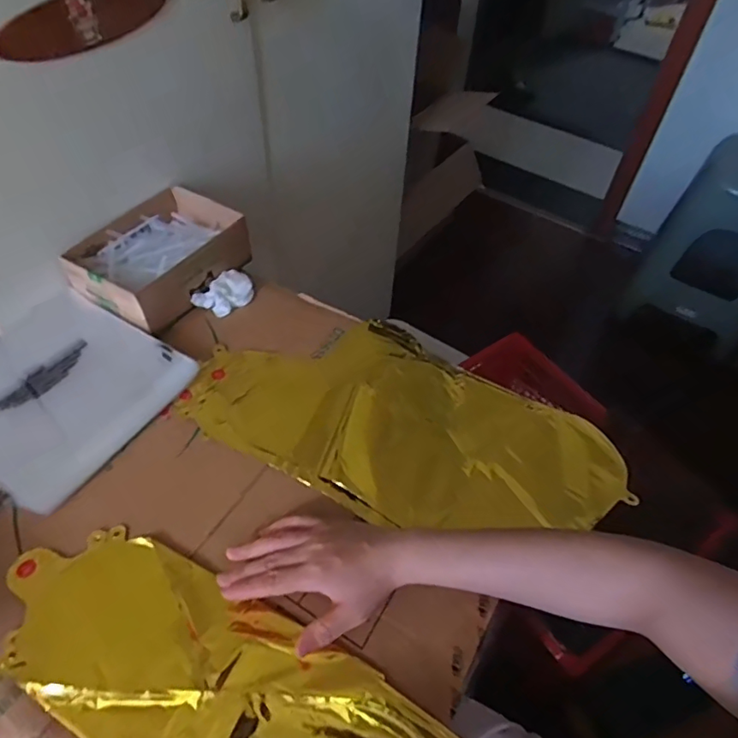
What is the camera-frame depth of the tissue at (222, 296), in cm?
66.9
